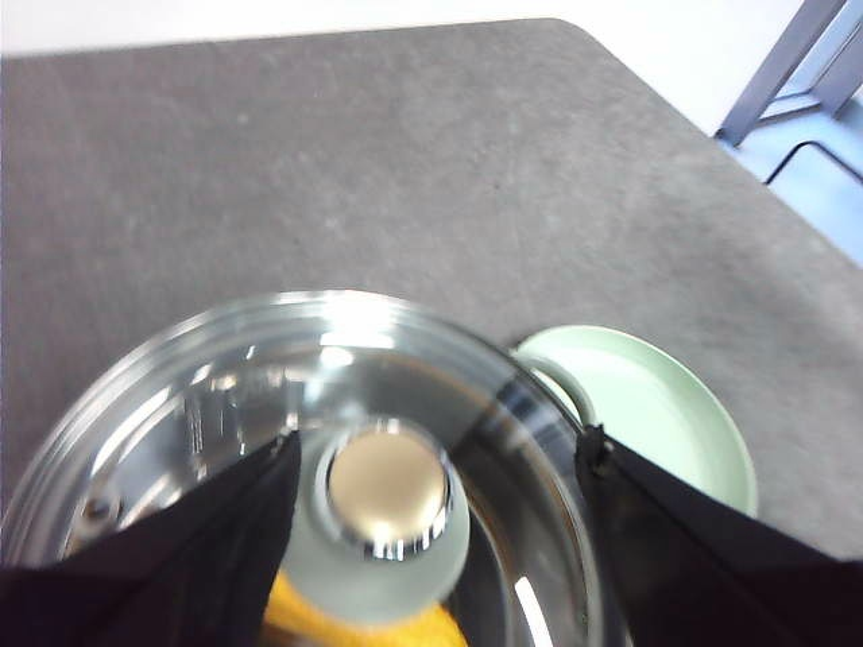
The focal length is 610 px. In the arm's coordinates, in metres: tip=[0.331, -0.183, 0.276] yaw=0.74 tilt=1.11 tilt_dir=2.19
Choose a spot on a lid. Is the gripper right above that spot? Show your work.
Lid: at (337, 445)
Where the gripper would land: (373, 597)
Error right in the picture ≈ -0.019 m
Error up in the picture ≈ 0.039 m
Picture right, in the arm's axes = (cos(yaw), sin(yaw)) = (cos(0.74), sin(0.74)) = (0.738, 0.674)
Picture up, in the arm's axes = (-sin(yaw), cos(yaw)) = (-0.674, 0.738)
Move = error right × picture right + error up × picture up = -0.019 × (0.738, 0.674) + 0.039 × (-0.674, 0.738) = (-0.040, 0.016) m
New position = tip + move = (0.331, -0.183) + (-0.040, 0.016) = (0.291, -0.167) m
Distance to move = √((-0.040)² + 0.016²) = 0.043 m
Lined up (within 0.02 m)? 0.043 ≥ 0.02, so no
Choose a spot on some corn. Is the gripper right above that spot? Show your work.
Corn: at (317, 623)
Where the gripper would land: (373, 597)
Error right in the picture ≈ -0.017 m
Error up in the picture ≈ -0.007 m
Picture right, in the arm's axes = (cos(yaw), sin(yaw)) = (cos(0.74), sin(0.74)) = (0.738, 0.674)
Picture up, in the arm's axes = (-sin(yaw), cos(yaw)) = (-0.674, 0.738)
Move = error right × picture right + error up × picture up = -0.017 × (0.738, 0.674) + (-0.007) × (-0.674, 0.738) = (-0.008, -0.017) m
New position = tip + move = (0.331, -0.183) + (-0.008, -0.017) = (0.323, -0.200) m
Distance to move = √((-0.008)² + (-0.017)²) = 0.019 m
Lined up (within 0.02 m)? 0.019 < 0.02, so yes
